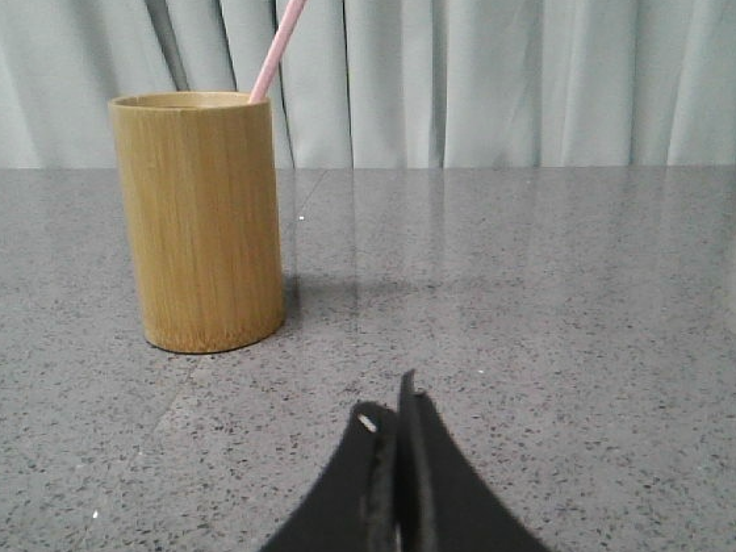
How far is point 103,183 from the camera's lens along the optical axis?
2.400ft

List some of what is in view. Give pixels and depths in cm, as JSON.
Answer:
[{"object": "bamboo cylinder", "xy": [204, 222], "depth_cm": 32.6}, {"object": "chopstick", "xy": [284, 34], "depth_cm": 32.9}]

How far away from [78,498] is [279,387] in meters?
0.100

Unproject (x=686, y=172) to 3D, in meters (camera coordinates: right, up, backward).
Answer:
(0.350, 0.113, -0.708)

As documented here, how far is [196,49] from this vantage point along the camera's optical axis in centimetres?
73.0

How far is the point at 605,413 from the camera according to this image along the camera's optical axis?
0.291 metres

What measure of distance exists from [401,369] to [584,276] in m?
0.176

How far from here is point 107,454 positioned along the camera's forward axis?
0.278 m

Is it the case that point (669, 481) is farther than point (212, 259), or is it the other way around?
point (212, 259)

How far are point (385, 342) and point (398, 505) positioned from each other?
264mm

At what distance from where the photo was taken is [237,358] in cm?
35.0

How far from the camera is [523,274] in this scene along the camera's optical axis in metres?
0.450

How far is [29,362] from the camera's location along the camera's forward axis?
356 millimetres

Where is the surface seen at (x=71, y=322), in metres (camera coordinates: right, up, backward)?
(-0.180, -0.028, -0.400)

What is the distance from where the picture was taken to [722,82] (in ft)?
2.261

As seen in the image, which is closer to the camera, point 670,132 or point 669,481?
point 669,481

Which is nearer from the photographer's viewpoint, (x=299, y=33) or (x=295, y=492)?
(x=295, y=492)

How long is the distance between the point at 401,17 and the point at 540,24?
0.494 ft
